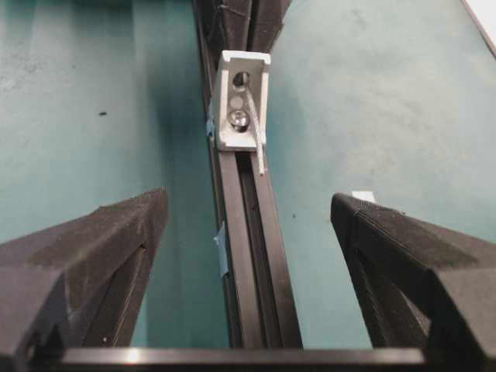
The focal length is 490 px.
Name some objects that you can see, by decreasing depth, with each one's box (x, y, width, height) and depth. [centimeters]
- metal screw: [228, 110, 22, 23]; 19.8 cm
- silver metal bracket: [211, 50, 59, 124]; 19.7 cm
- black metal rail: [194, 2, 108, 347]; 16.2 cm

